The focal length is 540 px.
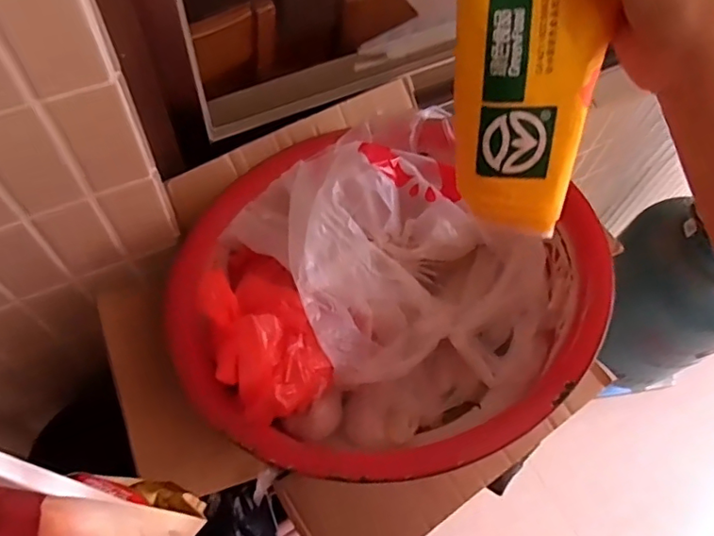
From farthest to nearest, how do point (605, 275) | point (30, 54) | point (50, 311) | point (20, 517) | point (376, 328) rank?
1. point (50, 311)
2. point (376, 328)
3. point (605, 275)
4. point (30, 54)
5. point (20, 517)

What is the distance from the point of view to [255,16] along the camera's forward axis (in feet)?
2.138

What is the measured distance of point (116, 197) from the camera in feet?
1.436

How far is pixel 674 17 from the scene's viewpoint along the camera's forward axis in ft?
0.873

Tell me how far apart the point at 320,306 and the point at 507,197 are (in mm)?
169

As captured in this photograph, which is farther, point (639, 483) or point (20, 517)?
point (639, 483)

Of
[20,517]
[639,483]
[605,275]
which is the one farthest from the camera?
[639,483]

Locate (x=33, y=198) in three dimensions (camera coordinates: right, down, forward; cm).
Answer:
(-23.9, -5.1, 39.9)

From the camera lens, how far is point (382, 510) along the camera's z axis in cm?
45.6

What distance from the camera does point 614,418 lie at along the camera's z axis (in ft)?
4.334

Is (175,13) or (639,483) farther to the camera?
(639,483)

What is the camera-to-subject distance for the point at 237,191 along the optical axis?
0.560 metres

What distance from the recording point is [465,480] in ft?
1.533

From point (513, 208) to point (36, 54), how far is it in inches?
11.99

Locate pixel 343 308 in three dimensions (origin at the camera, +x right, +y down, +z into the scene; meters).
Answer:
(-0.011, 0.033, 0.442)

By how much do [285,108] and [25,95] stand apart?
12.67 inches

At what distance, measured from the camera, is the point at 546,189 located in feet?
1.136

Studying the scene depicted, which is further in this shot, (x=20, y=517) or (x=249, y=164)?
(x=249, y=164)

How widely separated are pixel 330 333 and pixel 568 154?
21.5 cm

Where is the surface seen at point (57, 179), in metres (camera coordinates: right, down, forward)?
(-0.218, -0.064, 0.393)

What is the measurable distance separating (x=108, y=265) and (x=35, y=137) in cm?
16.6

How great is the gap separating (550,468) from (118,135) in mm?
1226

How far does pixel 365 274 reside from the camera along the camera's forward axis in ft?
1.519
